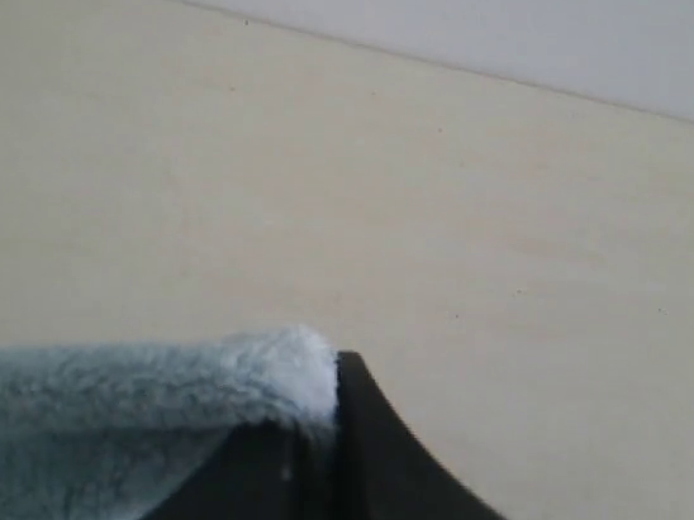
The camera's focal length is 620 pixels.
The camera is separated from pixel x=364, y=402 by 9.7 centimeters.
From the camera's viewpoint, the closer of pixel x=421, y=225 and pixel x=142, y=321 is pixel x=142, y=321.
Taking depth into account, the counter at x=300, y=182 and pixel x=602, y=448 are 18.5 centimeters apart.
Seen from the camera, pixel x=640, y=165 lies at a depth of 38.0 centimeters.
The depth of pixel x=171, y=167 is 29.7 centimeters.
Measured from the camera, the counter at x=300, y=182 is 31.2 centimeters away.
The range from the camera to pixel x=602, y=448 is 28.8 centimeters.
